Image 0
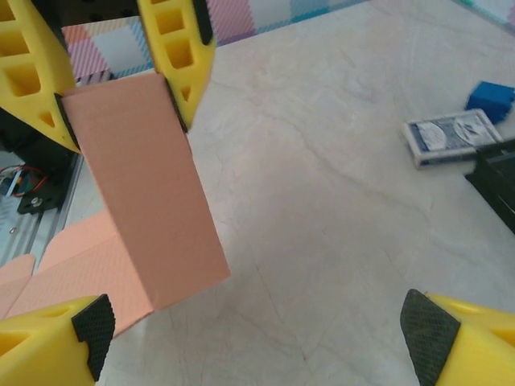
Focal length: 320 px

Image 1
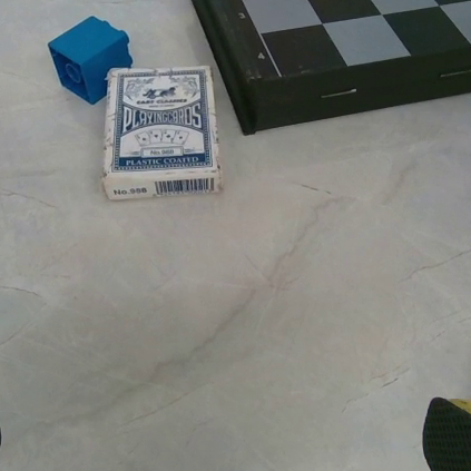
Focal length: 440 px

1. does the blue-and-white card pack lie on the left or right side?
left
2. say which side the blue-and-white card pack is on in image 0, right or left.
right
